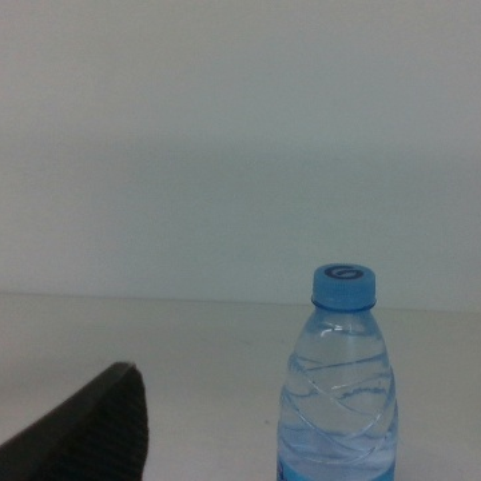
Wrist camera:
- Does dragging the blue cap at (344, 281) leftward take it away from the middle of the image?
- no
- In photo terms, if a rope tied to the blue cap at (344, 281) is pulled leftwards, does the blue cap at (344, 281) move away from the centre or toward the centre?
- toward the centre
